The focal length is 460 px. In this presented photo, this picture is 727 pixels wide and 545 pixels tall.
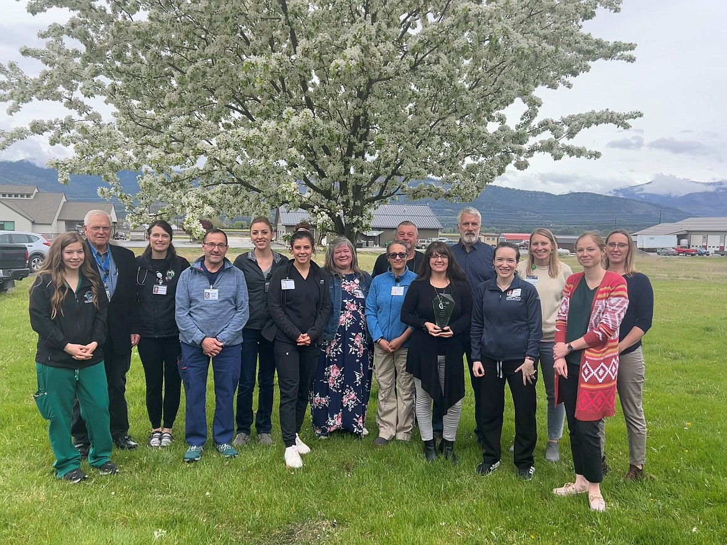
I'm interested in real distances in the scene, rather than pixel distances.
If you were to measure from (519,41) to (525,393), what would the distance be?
163 inches

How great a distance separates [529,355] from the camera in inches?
191

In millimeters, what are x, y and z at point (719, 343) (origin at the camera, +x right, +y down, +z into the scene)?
(9329, 1873, 12178)

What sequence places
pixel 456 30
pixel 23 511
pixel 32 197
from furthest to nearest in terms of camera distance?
pixel 32 197 > pixel 456 30 > pixel 23 511

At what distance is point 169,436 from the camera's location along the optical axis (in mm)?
5760

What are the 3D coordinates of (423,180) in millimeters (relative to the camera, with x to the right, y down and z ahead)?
(943, -1454, 7348)

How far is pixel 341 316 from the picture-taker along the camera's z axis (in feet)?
19.6

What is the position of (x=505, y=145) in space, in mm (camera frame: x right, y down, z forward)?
(2181, -1943, 7123)

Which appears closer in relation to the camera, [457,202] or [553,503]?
[553,503]

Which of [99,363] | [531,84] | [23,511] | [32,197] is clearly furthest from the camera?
[32,197]

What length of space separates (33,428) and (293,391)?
139 inches

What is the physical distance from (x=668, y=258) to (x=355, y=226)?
78475mm

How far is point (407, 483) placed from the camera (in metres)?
4.79

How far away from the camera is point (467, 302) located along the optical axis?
541cm

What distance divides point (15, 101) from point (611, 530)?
8676 mm

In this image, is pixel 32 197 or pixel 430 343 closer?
pixel 430 343

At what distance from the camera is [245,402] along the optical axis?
5956mm

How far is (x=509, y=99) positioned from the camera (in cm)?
689

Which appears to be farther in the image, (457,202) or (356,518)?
(457,202)

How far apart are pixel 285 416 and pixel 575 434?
3.11m

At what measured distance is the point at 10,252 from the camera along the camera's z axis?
718 inches

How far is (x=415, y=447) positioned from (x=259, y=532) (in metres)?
2.33

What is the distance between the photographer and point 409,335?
5750 mm
